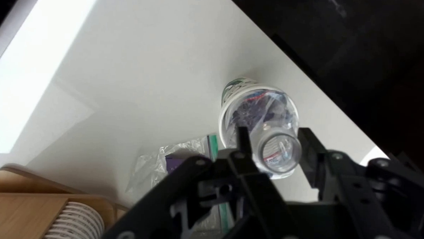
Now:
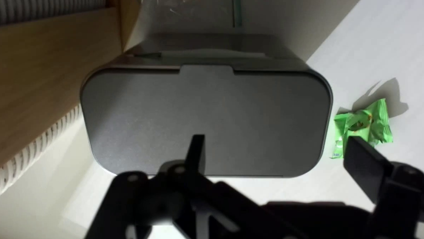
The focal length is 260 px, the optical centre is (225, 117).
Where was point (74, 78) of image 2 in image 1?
out of view
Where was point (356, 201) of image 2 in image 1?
out of view
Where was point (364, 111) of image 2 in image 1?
out of view
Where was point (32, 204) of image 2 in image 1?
out of view
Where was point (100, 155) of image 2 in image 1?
out of view
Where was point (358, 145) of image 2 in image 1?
on the gripper
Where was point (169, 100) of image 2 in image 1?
out of view
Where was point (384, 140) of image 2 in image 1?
out of view
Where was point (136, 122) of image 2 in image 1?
out of view
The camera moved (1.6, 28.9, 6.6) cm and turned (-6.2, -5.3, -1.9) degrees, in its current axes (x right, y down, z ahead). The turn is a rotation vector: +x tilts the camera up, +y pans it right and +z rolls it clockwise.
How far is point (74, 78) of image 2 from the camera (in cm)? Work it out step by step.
Match in image 1: out of view, so can't triangulate
Depth ≈ 28.0 cm
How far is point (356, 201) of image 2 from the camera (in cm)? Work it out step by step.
Match in image 1: out of view, so can't triangulate
Depth ≈ 59.7 cm
